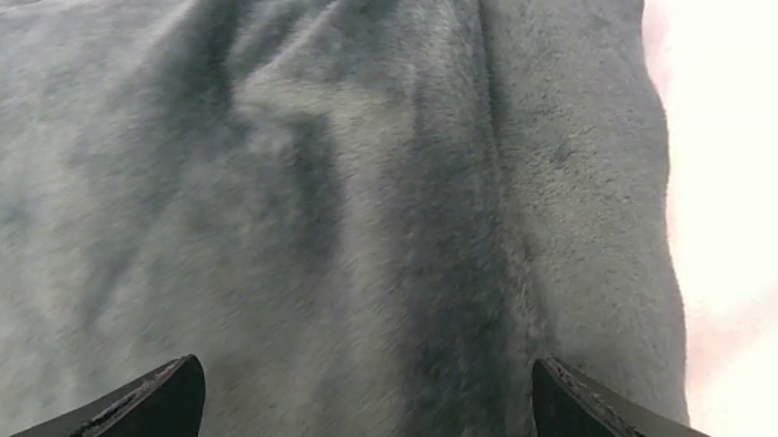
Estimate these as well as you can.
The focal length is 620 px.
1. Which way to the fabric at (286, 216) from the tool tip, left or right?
Left.
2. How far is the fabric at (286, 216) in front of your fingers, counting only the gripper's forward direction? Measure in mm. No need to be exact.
About 50 millimetres.
